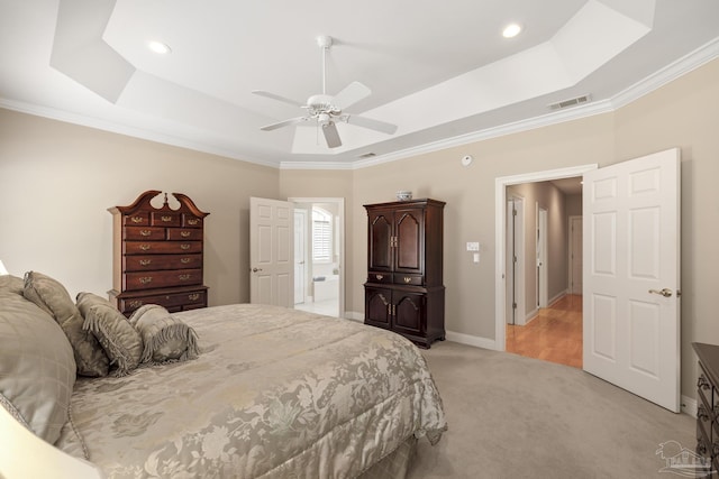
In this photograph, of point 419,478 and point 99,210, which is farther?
point 99,210

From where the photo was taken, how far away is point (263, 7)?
2.39 m

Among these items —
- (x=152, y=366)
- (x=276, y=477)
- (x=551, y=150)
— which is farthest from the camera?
(x=551, y=150)

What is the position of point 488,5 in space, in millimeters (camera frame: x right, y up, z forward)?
(903, 1648, 2369)

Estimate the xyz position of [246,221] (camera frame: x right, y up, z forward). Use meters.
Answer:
(-1.68, 0.27, 5.03)

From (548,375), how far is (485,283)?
120cm

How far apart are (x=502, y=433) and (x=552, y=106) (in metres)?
2.99

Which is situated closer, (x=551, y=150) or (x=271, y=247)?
(x=551, y=150)

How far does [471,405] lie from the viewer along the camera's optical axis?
2.66m

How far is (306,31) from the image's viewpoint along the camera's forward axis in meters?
2.67

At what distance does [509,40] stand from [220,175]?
12.4 feet

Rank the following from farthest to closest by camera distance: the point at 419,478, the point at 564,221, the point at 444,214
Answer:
the point at 564,221 > the point at 444,214 > the point at 419,478

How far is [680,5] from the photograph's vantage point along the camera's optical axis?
6.67ft

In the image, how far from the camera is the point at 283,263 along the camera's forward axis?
16.6ft

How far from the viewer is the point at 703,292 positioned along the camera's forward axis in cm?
250

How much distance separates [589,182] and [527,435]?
7.83ft

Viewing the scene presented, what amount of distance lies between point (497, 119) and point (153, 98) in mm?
3634

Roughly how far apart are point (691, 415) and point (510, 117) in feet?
9.78

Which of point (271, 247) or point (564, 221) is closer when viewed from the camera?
point (271, 247)

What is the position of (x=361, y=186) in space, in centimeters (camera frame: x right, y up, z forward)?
(3, 85, 546)

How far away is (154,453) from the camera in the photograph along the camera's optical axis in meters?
0.99

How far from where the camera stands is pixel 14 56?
8.18ft

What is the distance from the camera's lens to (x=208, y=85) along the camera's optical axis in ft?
11.6
